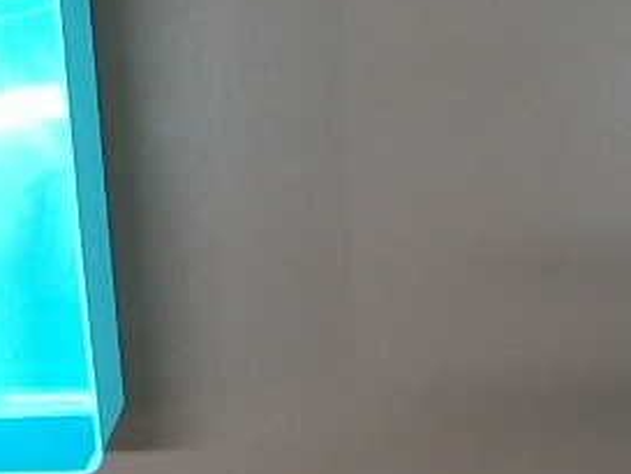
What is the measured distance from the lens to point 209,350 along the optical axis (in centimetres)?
62.0

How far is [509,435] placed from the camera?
0.62 m

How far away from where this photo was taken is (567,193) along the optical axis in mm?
607

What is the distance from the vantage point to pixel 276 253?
0.61 m

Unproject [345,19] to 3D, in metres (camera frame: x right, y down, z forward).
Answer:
(0.019, -0.137, 0.601)

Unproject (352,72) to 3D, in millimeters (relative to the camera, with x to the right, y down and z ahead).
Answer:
(24, -104, 603)

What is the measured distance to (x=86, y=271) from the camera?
0.54 meters

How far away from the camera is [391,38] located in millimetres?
601

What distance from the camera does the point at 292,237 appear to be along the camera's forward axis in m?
0.61

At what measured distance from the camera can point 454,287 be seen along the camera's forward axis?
0.61m

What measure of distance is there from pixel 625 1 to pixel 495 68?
0.300 ft

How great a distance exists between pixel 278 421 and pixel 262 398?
0.066ft

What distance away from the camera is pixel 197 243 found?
2.015 feet

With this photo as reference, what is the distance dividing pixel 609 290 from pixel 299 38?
0.875 ft

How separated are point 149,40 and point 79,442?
0.27 metres

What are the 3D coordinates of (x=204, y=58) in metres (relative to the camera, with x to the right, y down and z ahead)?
(-0.072, -0.113, 0.605)

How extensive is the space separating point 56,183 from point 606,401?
40.7 cm

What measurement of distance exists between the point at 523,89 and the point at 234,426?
0.30 m
